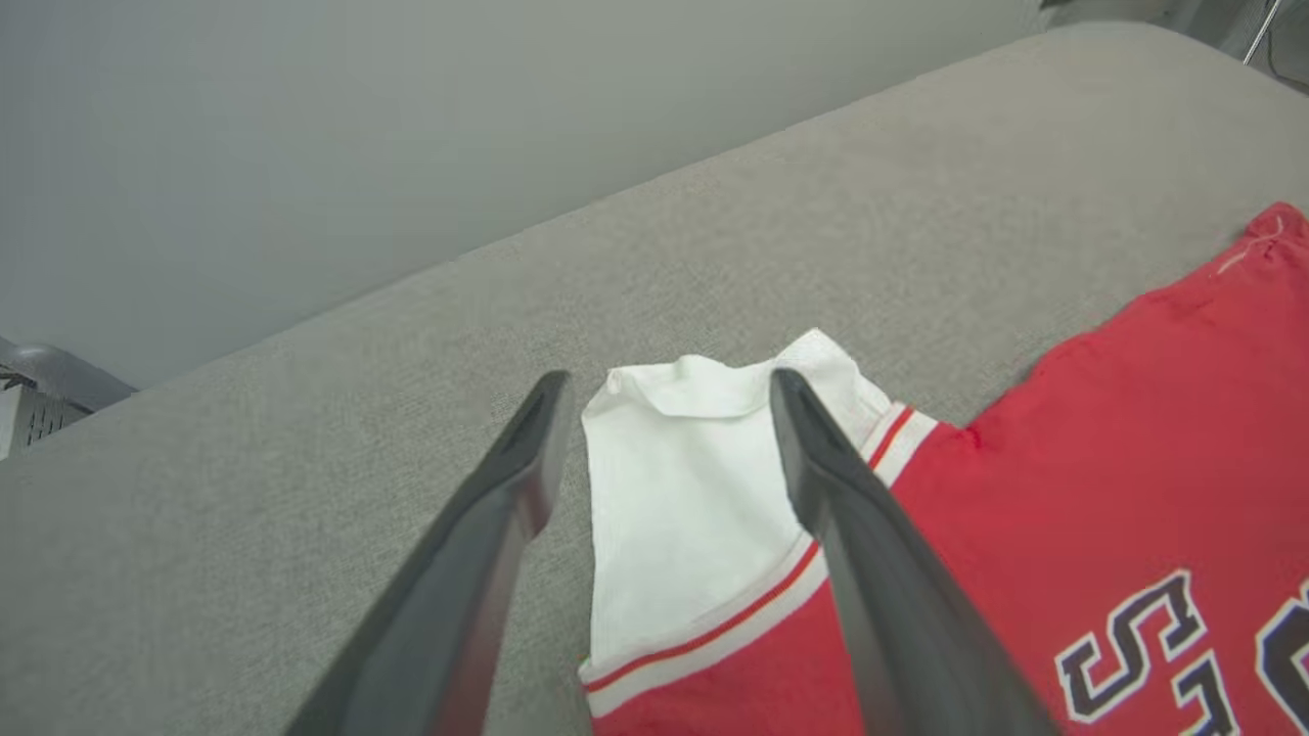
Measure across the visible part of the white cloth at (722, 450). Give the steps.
True span ≈ 9.2 cm
Endpoints: (704, 356), (748, 586)
Span in the image = sqrt((748 - 704)^2 + (586 - 356)^2) = 234 px
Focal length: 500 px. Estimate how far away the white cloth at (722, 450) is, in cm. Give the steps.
Distance from the camera = focal length * true span / span in the image = 500 * 9.2 / 234 = 19.7 cm
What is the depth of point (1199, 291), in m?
0.243
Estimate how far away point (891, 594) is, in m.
0.061
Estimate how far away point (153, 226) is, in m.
0.400
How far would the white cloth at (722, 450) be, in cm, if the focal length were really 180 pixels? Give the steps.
Distance from the camera = focal length * true span / span in the image = 180 * 9.2 / 234 = 7.1 cm
